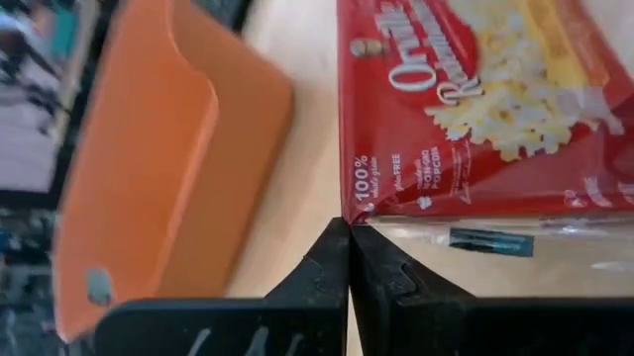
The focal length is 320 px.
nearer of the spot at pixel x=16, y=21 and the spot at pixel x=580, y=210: the spot at pixel x=580, y=210
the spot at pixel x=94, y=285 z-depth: 0.292 metres
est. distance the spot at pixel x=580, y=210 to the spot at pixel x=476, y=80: 0.053 metres
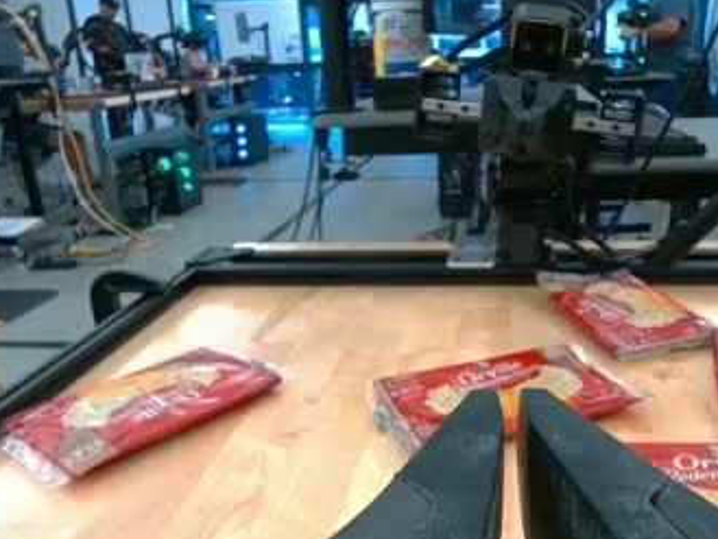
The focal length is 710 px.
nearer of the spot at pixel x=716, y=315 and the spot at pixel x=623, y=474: the spot at pixel x=623, y=474
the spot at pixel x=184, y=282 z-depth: 0.778 metres
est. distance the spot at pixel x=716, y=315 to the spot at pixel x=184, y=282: 0.537 metres
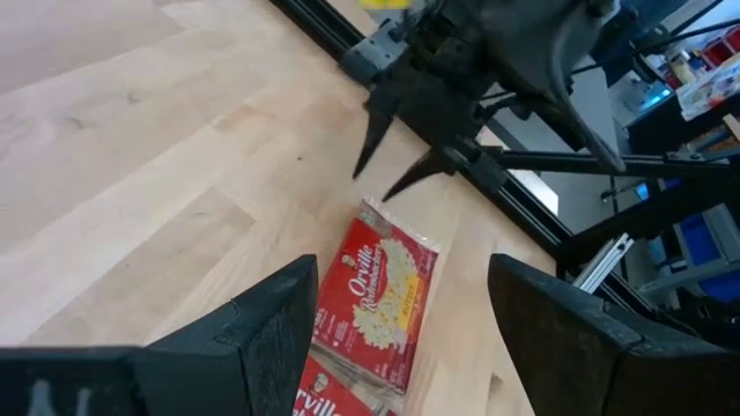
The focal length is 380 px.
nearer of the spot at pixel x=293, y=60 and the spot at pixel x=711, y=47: the spot at pixel x=293, y=60
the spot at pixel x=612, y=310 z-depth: 0.071 metres
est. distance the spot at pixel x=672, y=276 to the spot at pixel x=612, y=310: 2.798 metres
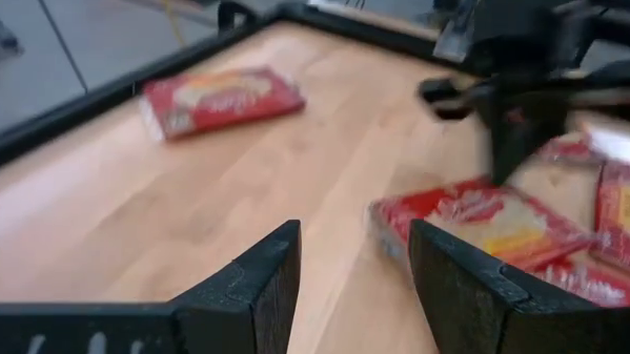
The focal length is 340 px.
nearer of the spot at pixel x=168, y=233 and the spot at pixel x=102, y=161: the spot at pixel x=168, y=233
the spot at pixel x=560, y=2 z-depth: 0.230 metres
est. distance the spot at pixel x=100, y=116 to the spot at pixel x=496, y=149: 0.380 metres
